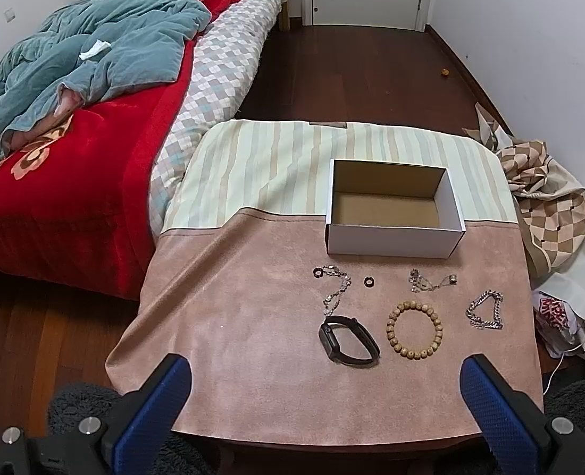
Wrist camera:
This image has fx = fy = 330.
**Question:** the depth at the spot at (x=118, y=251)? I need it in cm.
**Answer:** 57.7 cm

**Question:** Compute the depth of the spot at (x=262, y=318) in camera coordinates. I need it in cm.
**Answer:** 40.2 cm

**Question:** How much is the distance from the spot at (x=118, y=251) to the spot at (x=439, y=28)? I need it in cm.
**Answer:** 235.8 cm

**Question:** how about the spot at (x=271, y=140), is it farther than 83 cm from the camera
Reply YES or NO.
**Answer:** NO

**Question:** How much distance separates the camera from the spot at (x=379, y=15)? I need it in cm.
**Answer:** 196.6 cm

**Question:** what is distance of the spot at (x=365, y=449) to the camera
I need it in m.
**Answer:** 0.312 m

